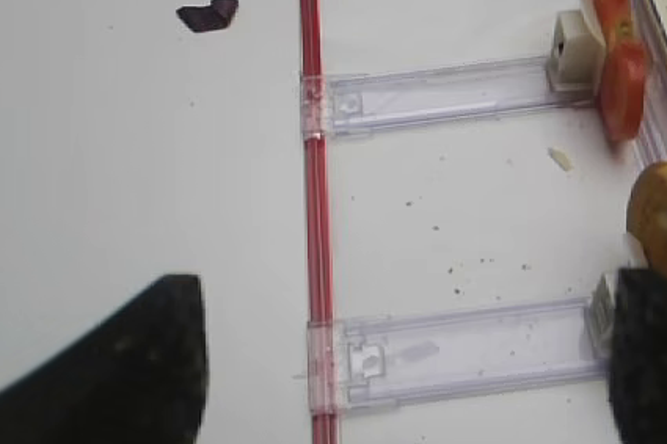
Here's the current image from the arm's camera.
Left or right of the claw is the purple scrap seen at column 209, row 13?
Should be left.
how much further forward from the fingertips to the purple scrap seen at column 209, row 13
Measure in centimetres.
About 35.1 centimetres, forward only.
